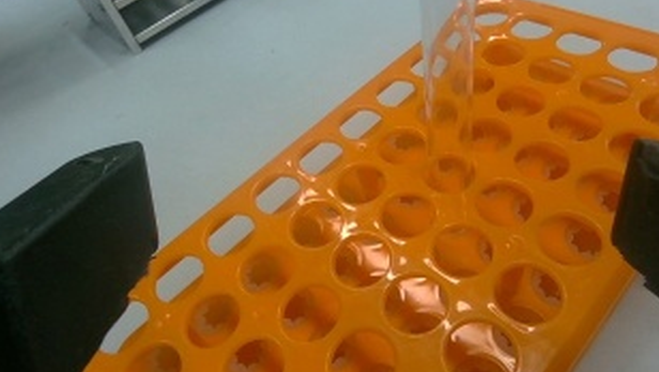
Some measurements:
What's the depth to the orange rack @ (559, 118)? I'd say 17.0 centimeters.
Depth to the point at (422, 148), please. 17.4 centimeters or so.
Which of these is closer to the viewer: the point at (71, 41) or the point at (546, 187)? I'd say the point at (546, 187).
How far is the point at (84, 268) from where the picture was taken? Estimated at 7.1 centimeters.
